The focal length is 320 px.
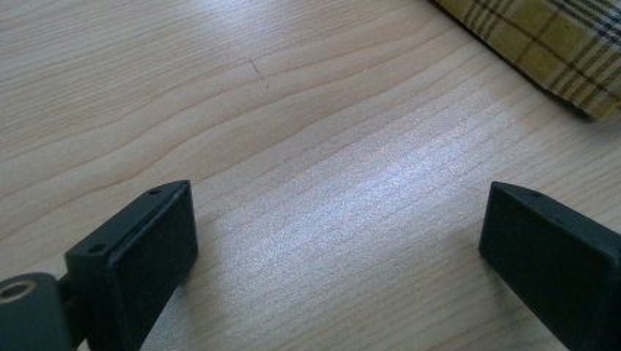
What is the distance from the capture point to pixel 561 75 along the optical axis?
0.403ft

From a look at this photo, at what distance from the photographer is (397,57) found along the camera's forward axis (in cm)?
13.7

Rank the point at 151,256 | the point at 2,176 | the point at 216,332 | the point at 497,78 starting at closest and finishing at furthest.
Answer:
the point at 151,256, the point at 216,332, the point at 2,176, the point at 497,78

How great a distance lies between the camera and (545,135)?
0.395 ft

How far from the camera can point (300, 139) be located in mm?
119

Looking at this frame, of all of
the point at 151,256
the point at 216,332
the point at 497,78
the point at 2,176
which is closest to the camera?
the point at 151,256

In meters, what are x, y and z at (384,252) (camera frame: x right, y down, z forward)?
(0.023, 0.024, 0.100)

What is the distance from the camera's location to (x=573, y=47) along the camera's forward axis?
0.386 ft

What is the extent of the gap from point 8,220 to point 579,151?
0.660 feet

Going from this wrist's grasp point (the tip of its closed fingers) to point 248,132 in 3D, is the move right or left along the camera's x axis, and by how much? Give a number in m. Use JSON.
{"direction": "left", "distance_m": 0.033}

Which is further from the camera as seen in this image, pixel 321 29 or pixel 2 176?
pixel 321 29

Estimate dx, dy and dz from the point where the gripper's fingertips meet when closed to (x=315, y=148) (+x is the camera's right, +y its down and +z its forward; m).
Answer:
(-0.008, -0.017, 0.003)

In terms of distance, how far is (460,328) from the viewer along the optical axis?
9.1 centimetres

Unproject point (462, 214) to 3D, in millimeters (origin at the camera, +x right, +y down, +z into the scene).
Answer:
(51, 13, 106)

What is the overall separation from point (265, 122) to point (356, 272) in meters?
0.064

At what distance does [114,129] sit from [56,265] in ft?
0.167

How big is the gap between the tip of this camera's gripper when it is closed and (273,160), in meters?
0.026

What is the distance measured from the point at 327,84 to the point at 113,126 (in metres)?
0.085

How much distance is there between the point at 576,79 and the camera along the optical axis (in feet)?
0.393

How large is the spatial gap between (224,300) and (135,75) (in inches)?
3.98

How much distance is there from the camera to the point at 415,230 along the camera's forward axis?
0.339ft

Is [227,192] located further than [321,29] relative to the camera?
No

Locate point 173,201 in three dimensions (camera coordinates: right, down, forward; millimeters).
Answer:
(-33, 6, 76)

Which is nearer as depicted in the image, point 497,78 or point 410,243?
point 410,243

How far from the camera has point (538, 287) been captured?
0.069 m

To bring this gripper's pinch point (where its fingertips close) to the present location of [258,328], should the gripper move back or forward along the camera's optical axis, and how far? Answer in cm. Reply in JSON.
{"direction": "back", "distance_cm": 2.4}

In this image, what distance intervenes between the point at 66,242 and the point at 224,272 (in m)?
0.052
